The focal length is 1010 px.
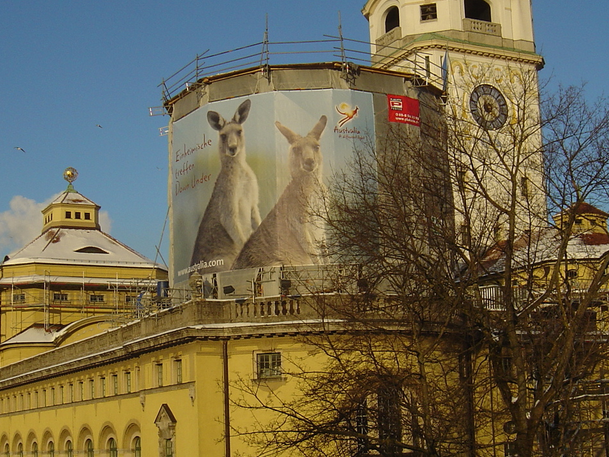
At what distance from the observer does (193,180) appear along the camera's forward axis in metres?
38.7

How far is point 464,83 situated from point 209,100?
1576cm

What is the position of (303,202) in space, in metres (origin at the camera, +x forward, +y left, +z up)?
(36.36, 0.02, 0.92)

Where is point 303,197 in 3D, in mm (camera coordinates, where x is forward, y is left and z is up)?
(36359, 23, 1110)

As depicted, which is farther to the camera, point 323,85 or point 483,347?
point 323,85

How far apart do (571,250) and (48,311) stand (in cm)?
3662

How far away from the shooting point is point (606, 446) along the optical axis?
30.1m

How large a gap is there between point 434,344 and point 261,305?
12.0 metres

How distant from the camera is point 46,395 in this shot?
47214 millimetres

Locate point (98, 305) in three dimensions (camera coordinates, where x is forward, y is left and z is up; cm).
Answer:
(6378, 1304, -490)

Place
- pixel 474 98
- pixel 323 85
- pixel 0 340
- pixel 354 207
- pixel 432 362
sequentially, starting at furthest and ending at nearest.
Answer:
pixel 0 340
pixel 474 98
pixel 323 85
pixel 354 207
pixel 432 362

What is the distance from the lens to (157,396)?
112 ft

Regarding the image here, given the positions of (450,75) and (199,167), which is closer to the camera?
(199,167)

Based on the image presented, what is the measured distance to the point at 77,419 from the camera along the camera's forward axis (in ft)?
139

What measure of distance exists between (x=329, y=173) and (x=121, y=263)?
31625mm

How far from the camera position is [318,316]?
3020 centimetres

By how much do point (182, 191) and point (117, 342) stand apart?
6388mm

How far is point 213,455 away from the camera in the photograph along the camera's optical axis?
30886mm

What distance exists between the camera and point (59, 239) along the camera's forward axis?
6675 cm

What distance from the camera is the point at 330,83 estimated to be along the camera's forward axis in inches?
1507

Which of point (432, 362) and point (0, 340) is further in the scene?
point (0, 340)

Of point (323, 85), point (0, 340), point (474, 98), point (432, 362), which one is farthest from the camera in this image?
point (0, 340)

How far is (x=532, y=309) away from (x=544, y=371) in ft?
4.91
